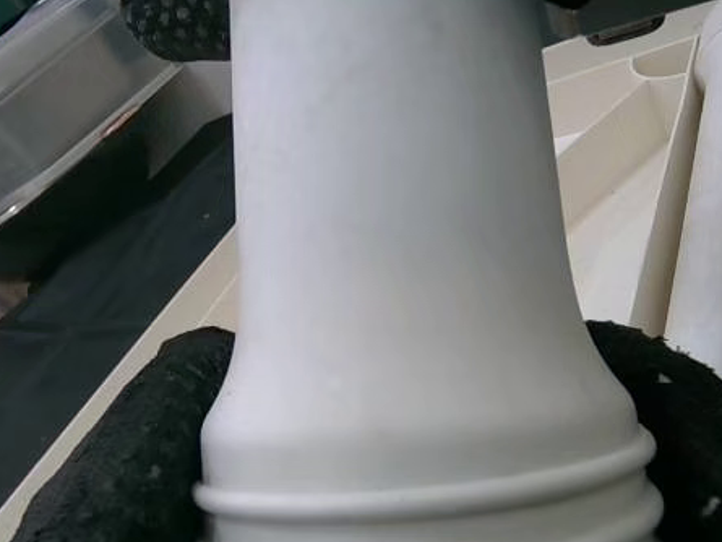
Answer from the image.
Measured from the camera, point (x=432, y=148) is 65 mm away.
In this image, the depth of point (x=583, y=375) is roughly 62 mm.
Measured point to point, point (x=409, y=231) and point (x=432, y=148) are 9 mm apart.
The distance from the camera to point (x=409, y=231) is 63 mm.
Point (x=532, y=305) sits 64 mm from the camera.
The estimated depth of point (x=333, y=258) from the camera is 64 mm.
